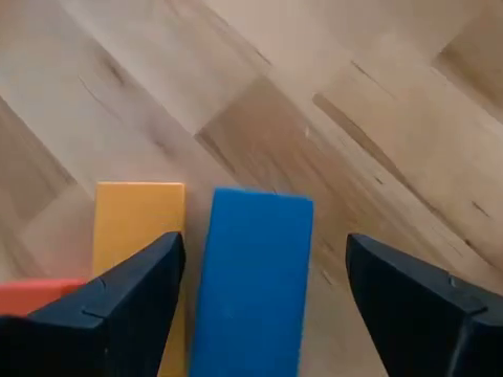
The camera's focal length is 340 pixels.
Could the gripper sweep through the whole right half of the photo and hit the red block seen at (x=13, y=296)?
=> No.
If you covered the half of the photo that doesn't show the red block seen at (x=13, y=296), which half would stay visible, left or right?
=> Left.
